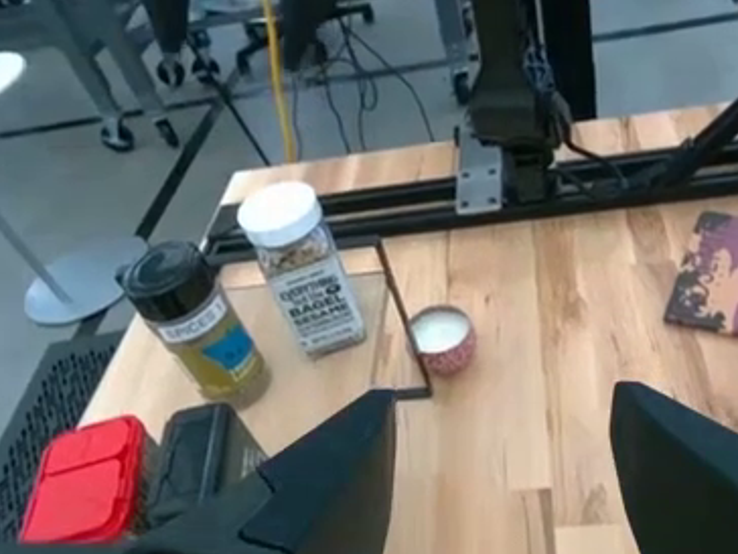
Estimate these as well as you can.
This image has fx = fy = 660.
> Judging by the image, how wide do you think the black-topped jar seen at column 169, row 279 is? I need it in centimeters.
4.0
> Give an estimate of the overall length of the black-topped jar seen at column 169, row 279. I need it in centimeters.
11.0
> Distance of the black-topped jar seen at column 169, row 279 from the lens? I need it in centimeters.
34.7
